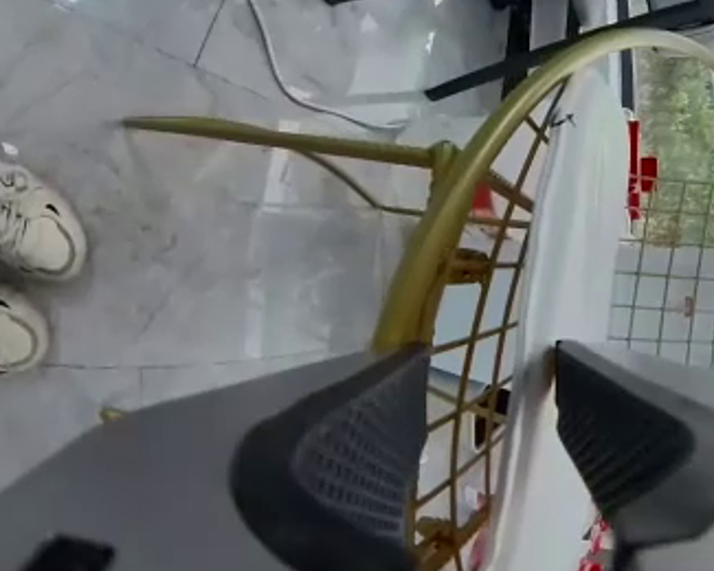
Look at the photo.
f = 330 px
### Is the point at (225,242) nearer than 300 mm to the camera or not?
No

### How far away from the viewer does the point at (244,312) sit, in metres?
~0.525 m

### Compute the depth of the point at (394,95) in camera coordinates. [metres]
~0.602 m

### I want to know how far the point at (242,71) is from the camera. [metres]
~0.433 m

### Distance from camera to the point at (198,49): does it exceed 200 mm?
Yes

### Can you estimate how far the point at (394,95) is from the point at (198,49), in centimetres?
~37.5 cm

